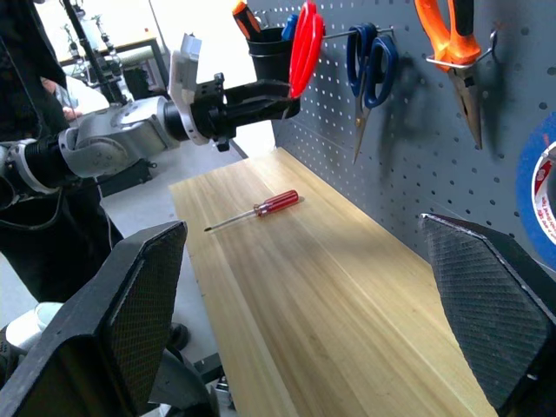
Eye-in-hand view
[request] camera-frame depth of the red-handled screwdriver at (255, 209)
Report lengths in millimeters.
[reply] ~617 mm
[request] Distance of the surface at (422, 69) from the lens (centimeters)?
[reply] ~33.3 cm
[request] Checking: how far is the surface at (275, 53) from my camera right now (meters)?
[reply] ~0.453 m
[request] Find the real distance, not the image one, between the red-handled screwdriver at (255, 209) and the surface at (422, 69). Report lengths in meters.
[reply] ~0.363 m
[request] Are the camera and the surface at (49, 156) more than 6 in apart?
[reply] yes
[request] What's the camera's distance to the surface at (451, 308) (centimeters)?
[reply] ~8.8 cm
